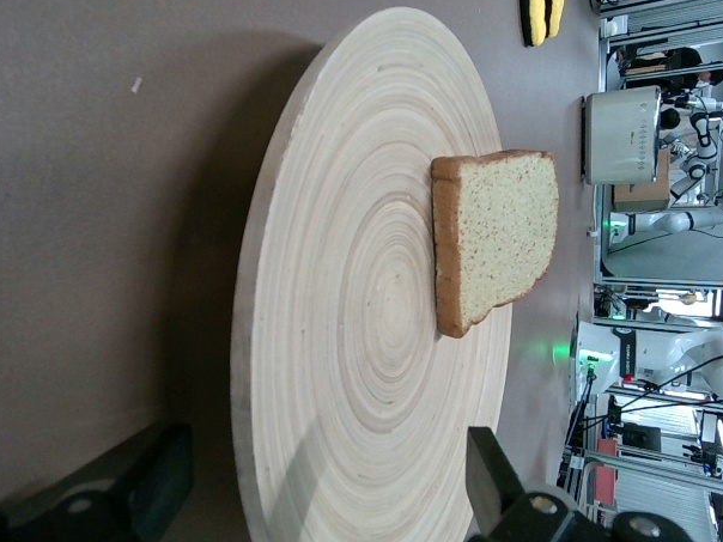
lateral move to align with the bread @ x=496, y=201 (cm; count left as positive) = -10
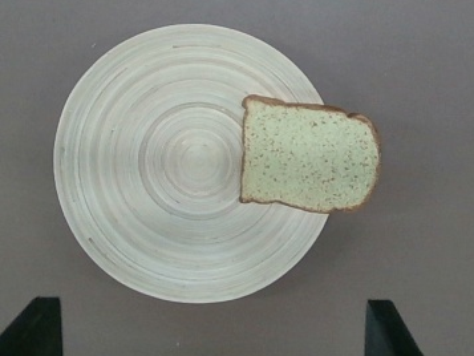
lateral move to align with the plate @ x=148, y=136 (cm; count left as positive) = +10
